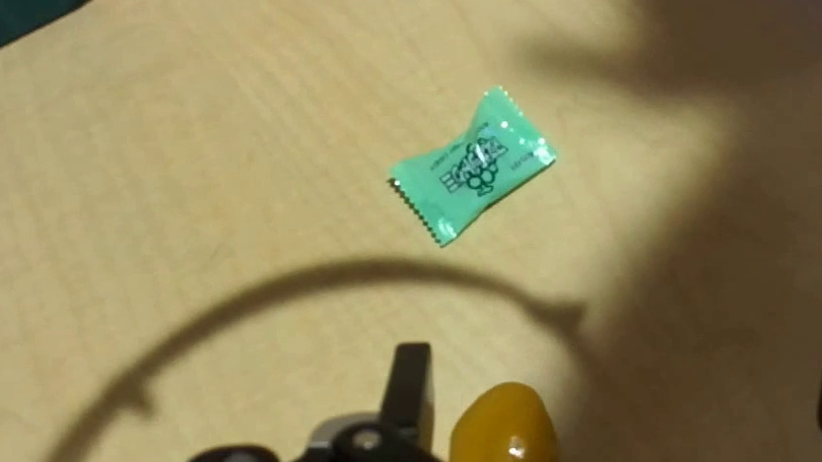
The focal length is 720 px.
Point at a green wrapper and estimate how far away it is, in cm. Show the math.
Location: (450, 180)
Edge pixels: (413, 209), (528, 120)
Size in pixels = sqrt((528 - 413)^2 + (209 - 120)^2) = 145 px
Actual size ≈ 5.6 cm
Distance from the camera = focal length * actual size / size in pixels = 720 * 5.6 / 145 = 27.8 cm
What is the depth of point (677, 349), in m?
0.255
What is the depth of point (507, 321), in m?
0.262
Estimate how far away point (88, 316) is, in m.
0.270
